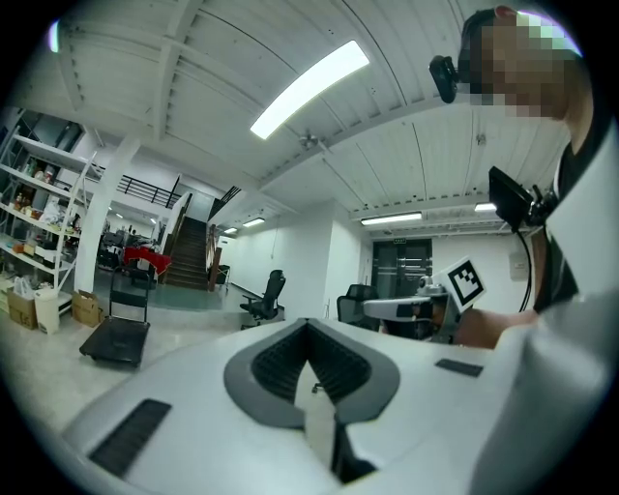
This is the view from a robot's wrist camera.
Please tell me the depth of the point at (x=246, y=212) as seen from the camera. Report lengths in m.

about 4.380 m

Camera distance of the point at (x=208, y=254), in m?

about 4.710 m

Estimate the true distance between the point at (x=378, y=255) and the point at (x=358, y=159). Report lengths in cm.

about 356.9 cm

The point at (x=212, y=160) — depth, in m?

about 2.014 m

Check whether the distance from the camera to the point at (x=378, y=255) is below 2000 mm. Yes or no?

no

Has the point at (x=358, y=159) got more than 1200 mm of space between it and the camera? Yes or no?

yes

